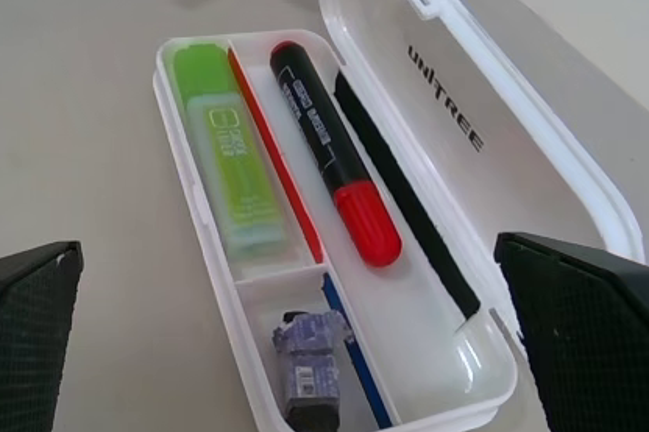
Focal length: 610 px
Pushing the lid to the red marker at pixel (351, 187) moves it, in depth from the camera, farther
In this photo, the way the lid must go, left or right, to reach the lime-green marker at pixel (233, 172) is left.
In the frame, the red marker at pixel (351, 187) relative to the lime-green marker at pixel (233, 172) is on the right.
Pushing the lime-green marker at pixel (233, 172) to the lid moves it, in depth from the camera, closer
